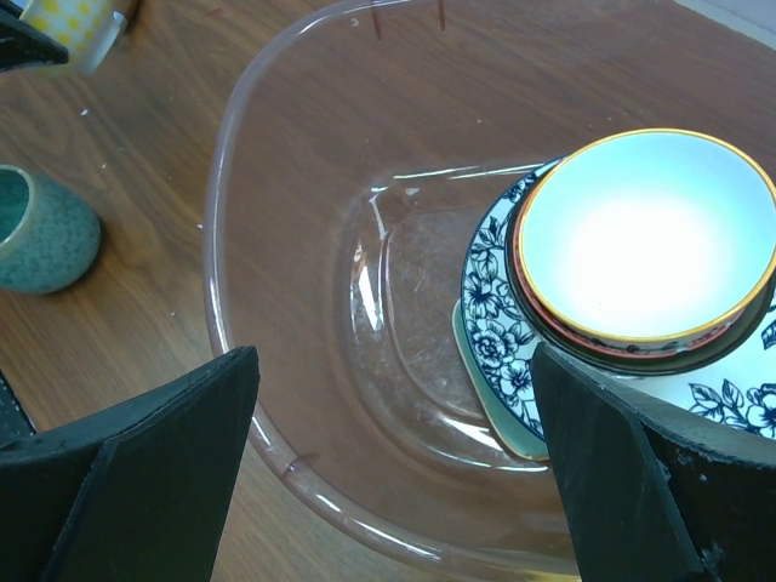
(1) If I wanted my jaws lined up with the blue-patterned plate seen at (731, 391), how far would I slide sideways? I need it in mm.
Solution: right by 192
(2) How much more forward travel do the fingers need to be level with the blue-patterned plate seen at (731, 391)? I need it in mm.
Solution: 50
